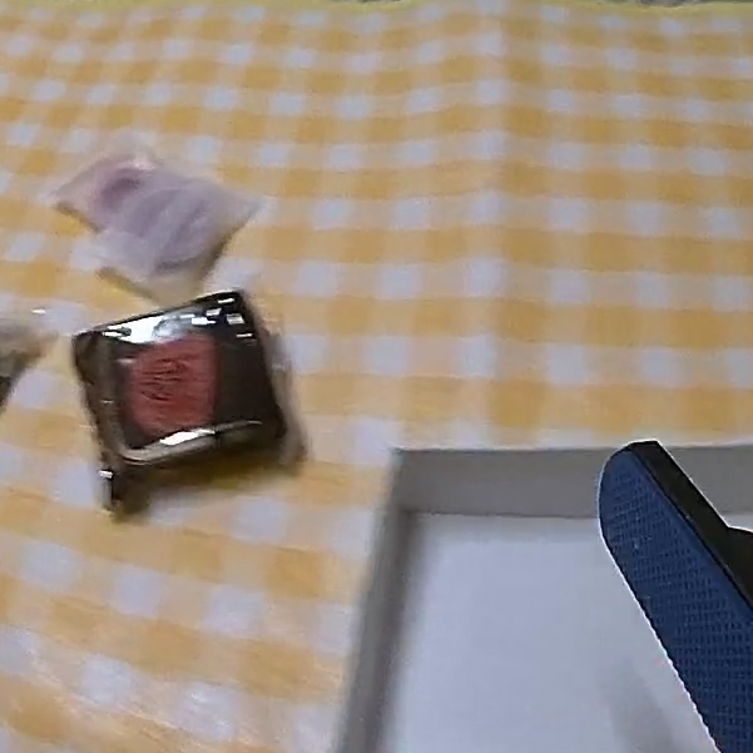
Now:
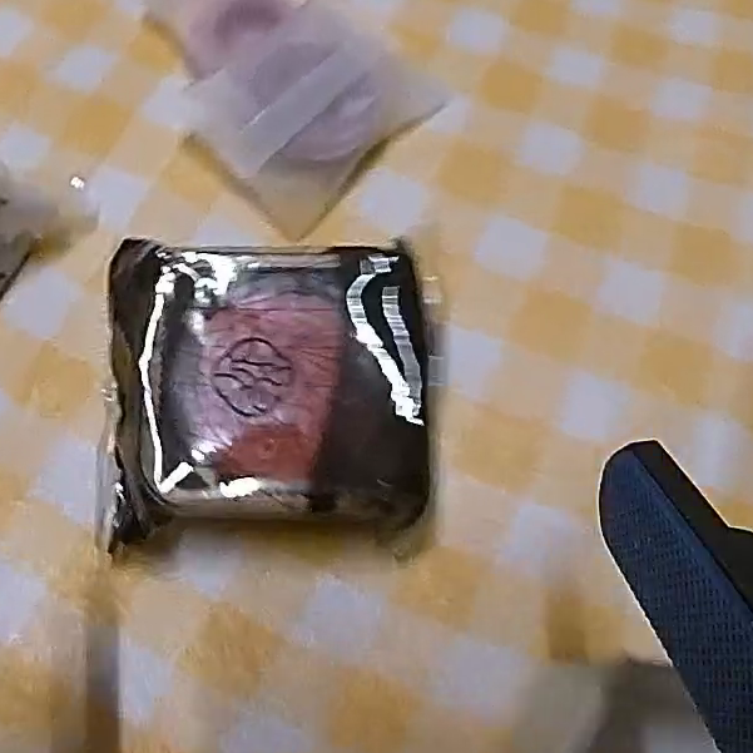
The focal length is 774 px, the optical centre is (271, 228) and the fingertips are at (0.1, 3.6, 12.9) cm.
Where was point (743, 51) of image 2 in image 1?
[459, 104]
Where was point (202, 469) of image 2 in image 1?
[148, 437]
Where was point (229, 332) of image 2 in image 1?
[147, 360]
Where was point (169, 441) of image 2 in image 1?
[126, 427]
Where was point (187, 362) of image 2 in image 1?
[127, 384]
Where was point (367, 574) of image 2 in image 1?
[270, 488]
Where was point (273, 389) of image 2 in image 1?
[179, 384]
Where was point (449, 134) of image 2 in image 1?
[264, 224]
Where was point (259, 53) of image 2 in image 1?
[133, 205]
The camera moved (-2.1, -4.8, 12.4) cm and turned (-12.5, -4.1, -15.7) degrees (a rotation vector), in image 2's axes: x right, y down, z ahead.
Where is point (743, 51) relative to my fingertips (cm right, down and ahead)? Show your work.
In image 1: (459, 104)
Lens distortion: too large to triangulate
Depth ≈ 23.7 cm
Right of the camera ≈ 17.1 cm
Down from the camera ≈ -6.4 cm
From the fingertips = (right, down, depth) − fingertips = (17.1, -6.4, 23.7) − (0.1, 3.6, 12.9) = (17.0, -10.0, 10.8) cm
Between the fingers? no
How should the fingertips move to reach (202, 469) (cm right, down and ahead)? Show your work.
In image 1: (148, 437)
Lens distortion: small
Without the rotation = (148, 437) rotated by (12.5, 4.1, 15.7) degrees = (179, 232)
Shift in y = 232 − 469 = -237 px
Pixels from centre = 232 − 228 = 4 px
Depth = (focal length × move down − pixels from centre × move ahead) / shift = (774 × (-4.8) − 4 × 12.4) / (-237) = (-3715.2 − 49.6) / (-237) = -3764.8 / (-237) = 15.9 cm
Right of the camera ≈ -1.5 cm
Down from the camera ≈ 5.1 cm
From the fingertips = (right, down, depth) − fingertips = (-1.5, 5.1, 15.9) − (0.1, 3.6, 12.9) = (-1.6, 1.5, 3.0) cm
Between the fingers? no
